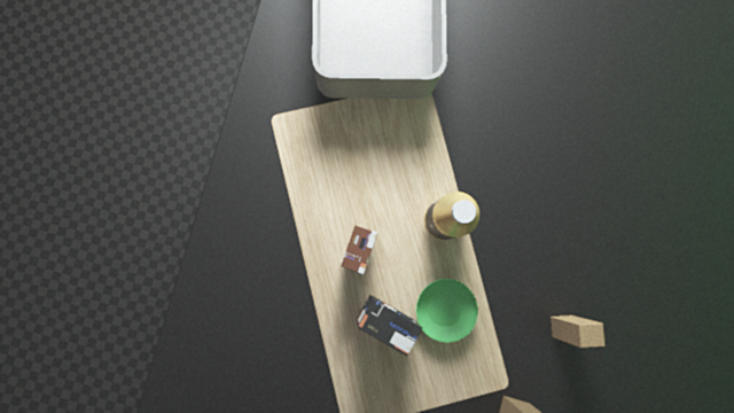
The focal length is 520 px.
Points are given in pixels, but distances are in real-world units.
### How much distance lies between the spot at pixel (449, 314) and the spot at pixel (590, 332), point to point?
207 mm

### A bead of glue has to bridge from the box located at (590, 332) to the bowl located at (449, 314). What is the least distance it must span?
124 mm

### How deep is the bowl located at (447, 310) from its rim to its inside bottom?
22 mm

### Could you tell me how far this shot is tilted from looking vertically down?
6°

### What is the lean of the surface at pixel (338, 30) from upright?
90°

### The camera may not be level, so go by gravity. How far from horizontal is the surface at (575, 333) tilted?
88°

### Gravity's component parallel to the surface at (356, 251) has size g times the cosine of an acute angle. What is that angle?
90°

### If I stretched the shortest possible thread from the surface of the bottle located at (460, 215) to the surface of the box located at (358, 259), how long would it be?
82 mm

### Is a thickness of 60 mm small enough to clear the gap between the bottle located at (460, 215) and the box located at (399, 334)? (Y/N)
Y

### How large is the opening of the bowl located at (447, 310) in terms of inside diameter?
95 mm

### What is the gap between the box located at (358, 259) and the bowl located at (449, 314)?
95 mm

